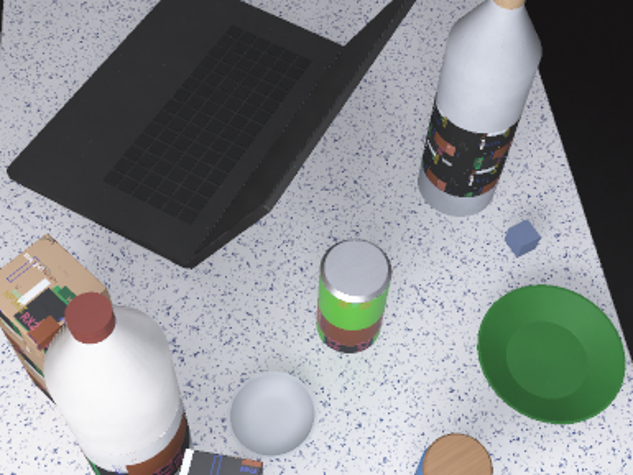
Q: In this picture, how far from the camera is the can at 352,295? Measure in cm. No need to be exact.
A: 85 cm
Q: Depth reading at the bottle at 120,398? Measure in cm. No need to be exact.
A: 67 cm
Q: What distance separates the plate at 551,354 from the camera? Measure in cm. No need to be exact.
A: 95 cm
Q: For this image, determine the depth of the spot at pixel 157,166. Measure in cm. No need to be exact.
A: 104 cm
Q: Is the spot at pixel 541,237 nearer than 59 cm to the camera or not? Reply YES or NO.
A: NO
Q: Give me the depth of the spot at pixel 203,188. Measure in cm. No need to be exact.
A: 103 cm
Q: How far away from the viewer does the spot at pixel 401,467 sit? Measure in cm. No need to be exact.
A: 90 cm
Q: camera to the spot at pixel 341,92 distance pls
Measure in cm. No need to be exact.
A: 87 cm
